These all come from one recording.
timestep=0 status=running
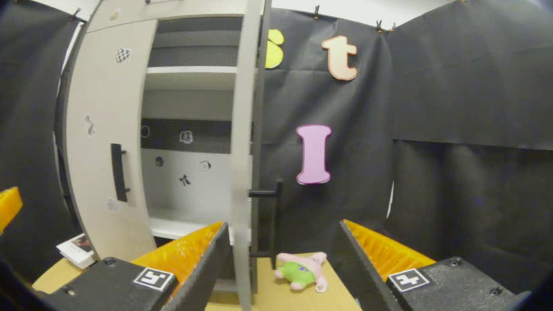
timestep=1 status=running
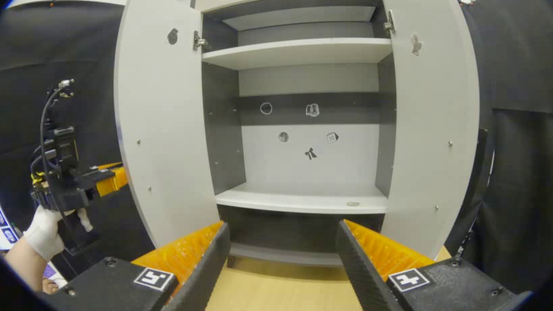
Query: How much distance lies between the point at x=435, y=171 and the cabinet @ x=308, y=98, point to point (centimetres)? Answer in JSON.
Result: {"value_cm": 62.2}
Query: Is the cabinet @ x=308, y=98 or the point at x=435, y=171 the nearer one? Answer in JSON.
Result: {"value": "point at x=435, y=171"}
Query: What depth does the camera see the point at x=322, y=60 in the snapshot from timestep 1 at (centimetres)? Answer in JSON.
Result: {"value_cm": 63.7}
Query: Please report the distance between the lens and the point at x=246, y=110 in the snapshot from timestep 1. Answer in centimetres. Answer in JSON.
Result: {"value_cm": 88.0}
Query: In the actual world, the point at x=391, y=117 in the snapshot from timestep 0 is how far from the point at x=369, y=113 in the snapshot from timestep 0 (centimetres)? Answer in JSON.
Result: {"value_cm": 13.6}
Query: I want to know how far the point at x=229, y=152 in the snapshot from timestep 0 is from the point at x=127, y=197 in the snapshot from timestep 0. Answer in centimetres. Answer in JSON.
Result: {"value_cm": 45.4}
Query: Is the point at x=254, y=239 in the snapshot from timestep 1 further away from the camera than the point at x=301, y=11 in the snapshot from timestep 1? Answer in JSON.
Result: {"value": true}
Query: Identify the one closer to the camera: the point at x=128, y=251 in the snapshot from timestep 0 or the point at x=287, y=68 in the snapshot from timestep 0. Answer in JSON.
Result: {"value": "point at x=128, y=251 in the snapshot from timestep 0"}
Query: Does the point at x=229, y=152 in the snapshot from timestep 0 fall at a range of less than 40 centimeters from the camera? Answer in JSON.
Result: {"value": false}
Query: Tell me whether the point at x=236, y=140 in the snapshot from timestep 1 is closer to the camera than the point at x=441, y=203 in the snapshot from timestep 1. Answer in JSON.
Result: {"value": false}
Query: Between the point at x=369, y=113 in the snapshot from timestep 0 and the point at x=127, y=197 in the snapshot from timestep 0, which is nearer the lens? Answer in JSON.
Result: {"value": "point at x=127, y=197 in the snapshot from timestep 0"}
